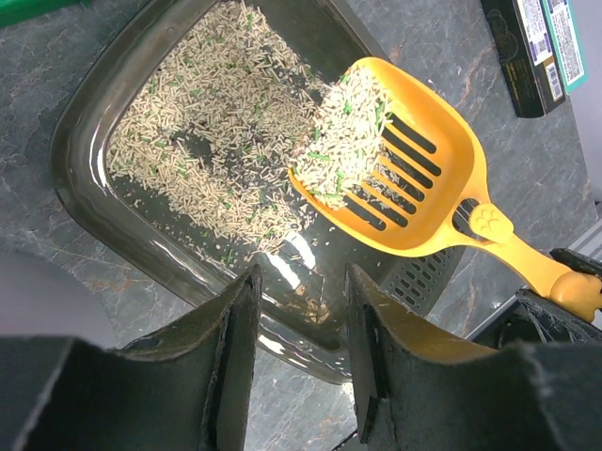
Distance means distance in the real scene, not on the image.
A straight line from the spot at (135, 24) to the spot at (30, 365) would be 0.258 m long.
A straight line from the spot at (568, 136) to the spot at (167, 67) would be 0.554 m long.
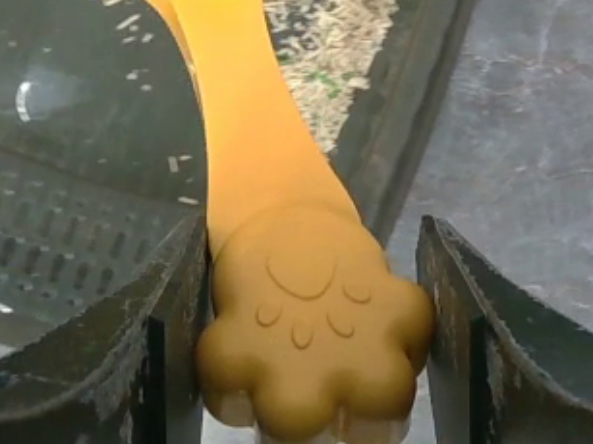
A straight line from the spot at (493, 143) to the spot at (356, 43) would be 0.098 m long.
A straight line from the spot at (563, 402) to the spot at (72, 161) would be 0.339 m long.
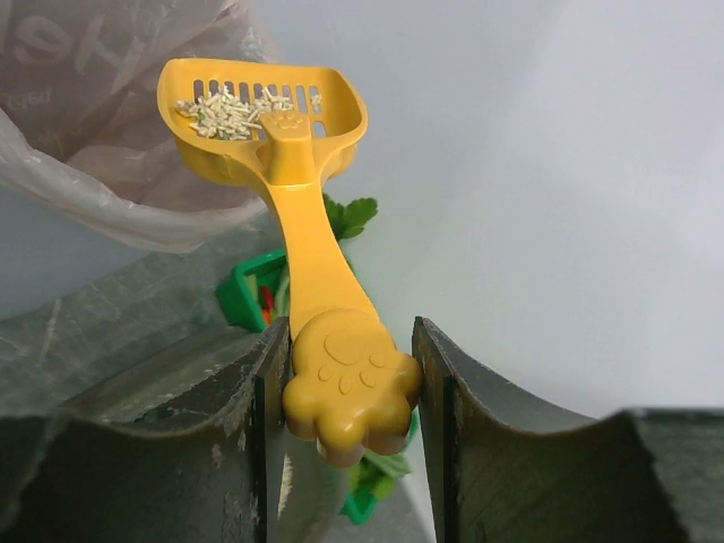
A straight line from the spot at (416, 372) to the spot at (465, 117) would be 0.561 m long.
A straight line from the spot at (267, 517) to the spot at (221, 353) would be 0.380 m long.
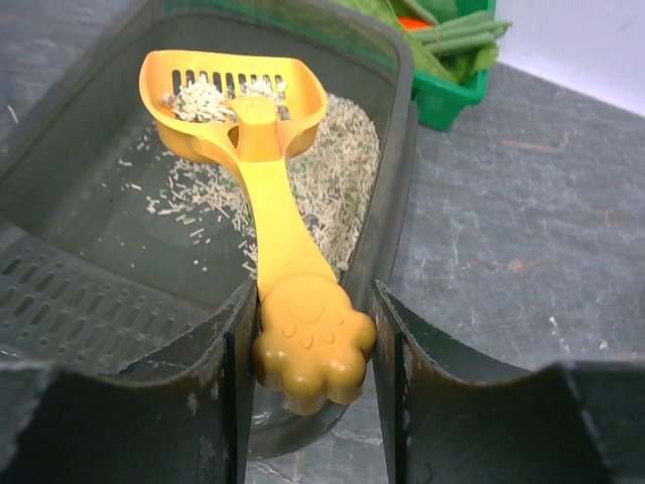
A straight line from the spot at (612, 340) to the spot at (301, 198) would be 0.302 m long.
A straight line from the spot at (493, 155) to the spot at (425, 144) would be 0.081 m long.
